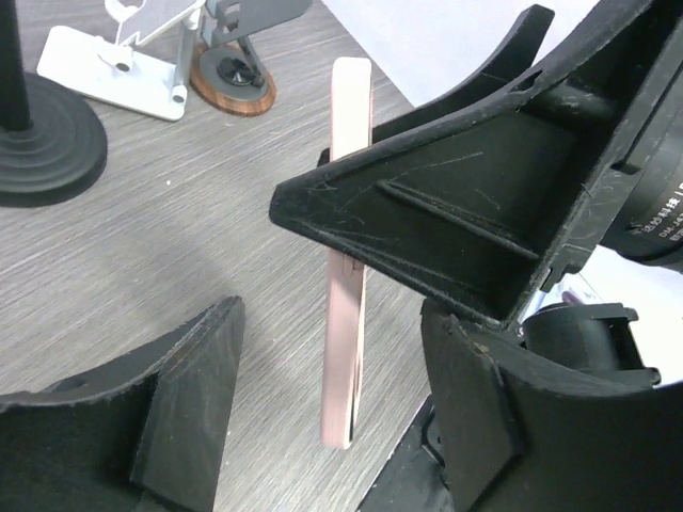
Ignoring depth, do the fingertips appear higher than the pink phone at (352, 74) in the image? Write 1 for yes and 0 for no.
0.
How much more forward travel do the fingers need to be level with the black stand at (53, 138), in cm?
Something like 17.4 centimetres.
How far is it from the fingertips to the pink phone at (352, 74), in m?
Roughly 0.078 metres.
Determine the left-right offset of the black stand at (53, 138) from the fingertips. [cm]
Something like 20.0 centimetres left.
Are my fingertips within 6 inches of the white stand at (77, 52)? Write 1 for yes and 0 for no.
0
